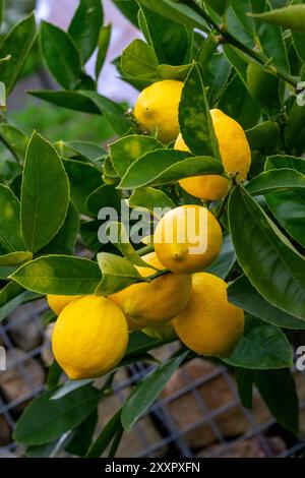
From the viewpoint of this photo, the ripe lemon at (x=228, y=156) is 93.9 centimetres away.
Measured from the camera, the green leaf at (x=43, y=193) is 99.2 centimetres away.
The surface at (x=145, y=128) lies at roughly 106.9 centimetres from the camera.
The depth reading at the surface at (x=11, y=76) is 119.1 centimetres.
